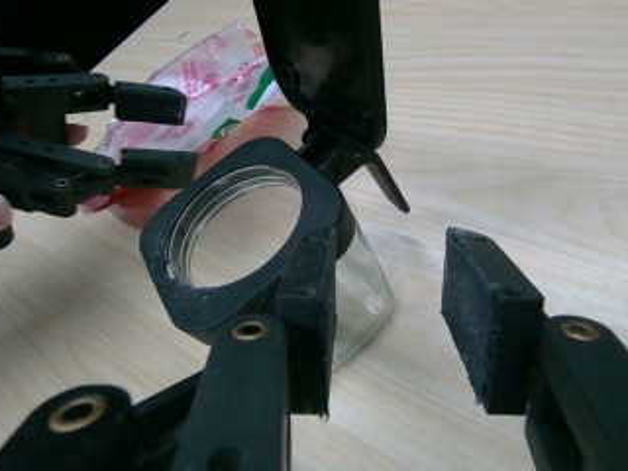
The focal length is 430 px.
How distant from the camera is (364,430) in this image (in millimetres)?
181

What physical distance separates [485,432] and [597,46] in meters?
0.246

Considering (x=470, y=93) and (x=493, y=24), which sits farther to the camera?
(x=493, y=24)

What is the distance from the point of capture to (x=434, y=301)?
7.92 inches

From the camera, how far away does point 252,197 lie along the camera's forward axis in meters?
0.297

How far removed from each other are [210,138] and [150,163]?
3.5 centimetres

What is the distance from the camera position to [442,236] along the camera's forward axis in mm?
220

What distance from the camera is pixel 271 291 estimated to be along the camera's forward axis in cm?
13.7

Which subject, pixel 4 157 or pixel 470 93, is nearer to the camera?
pixel 4 157

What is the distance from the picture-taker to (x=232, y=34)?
0.292 metres

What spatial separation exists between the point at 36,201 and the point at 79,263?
0.127 m

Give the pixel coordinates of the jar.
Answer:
[254,256]

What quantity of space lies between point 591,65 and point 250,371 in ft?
0.939

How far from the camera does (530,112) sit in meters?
0.244

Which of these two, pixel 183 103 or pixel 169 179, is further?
pixel 183 103

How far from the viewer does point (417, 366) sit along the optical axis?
7.38 inches

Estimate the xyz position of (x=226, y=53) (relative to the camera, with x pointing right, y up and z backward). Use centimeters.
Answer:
(-5.9, 12.5, -29.9)

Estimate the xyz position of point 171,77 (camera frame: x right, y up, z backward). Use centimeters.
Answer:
(-10.3, 11.6, -32.4)
